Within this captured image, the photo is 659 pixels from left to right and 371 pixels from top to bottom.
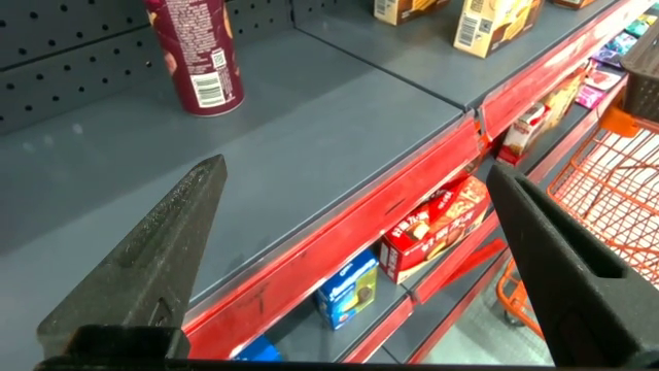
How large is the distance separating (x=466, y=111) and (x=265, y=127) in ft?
0.66

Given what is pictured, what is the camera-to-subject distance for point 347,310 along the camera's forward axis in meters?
0.59

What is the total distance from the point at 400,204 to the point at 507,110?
0.598 ft

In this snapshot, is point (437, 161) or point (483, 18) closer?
point (437, 161)

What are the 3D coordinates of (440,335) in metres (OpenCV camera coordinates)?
(0.340, 0.427, 1.013)

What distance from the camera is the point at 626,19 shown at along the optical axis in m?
0.52

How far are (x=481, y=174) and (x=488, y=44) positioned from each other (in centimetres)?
52.6

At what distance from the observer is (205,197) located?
107 mm

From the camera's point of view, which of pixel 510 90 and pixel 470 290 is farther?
pixel 470 290

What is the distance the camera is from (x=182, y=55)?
0.969 ft

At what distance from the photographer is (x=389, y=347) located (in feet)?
3.13

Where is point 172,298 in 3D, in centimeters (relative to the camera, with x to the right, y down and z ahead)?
(-3.8, 2.7, 8.6)

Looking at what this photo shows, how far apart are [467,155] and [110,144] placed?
34.7 cm

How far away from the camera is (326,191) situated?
27.6 cm

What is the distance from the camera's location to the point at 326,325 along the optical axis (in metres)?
0.61

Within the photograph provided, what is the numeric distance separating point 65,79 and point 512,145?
0.87 metres

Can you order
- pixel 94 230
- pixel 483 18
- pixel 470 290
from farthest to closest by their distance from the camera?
pixel 470 290
pixel 483 18
pixel 94 230

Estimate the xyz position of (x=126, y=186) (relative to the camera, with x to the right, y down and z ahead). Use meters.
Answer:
(-0.166, -0.004, 0.287)

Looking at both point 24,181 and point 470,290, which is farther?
point 470,290

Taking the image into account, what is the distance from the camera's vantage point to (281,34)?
1.540ft

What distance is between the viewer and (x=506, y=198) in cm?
11.2

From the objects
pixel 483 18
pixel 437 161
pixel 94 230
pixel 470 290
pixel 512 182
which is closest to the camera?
pixel 512 182

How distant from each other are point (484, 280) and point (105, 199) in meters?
1.08
